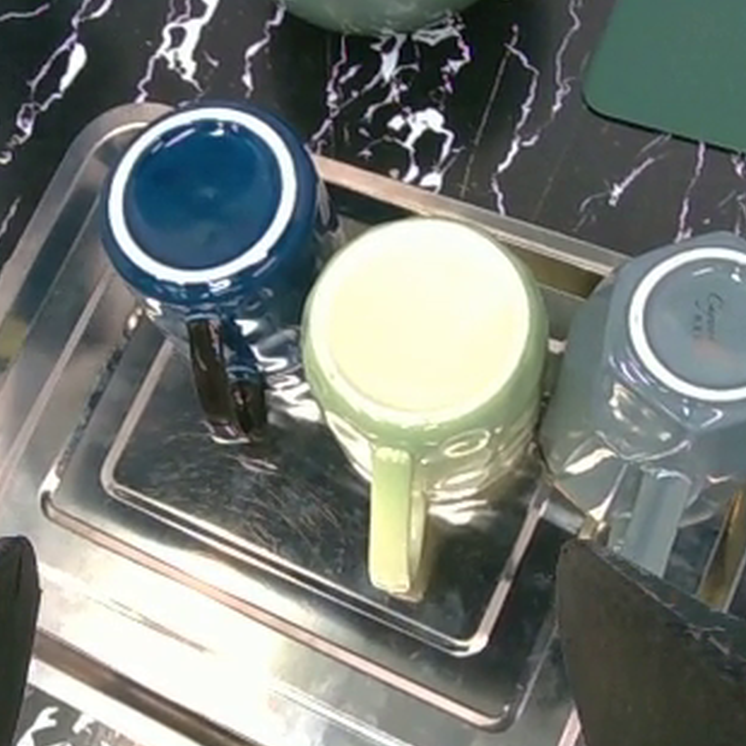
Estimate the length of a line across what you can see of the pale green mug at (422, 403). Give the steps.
Physical size ≈ 7.4 cm
Endpoints: (332, 432), (546, 365)
Size in the image = √((546 - 332)² + (432 - 365)²) = 224 px
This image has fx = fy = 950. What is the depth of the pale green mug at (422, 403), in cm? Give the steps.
Distance = focal length · physical size / size in the image = 950 · 7.4 / 224 = 31.4 cm
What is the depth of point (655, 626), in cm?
10.7
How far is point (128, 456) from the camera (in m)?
0.412
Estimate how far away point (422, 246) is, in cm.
31.4
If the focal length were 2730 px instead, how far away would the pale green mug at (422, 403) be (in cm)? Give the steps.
Distance = focal length · physical size / size in the image = 2730 · 7.4 / 224 = 90.2 cm
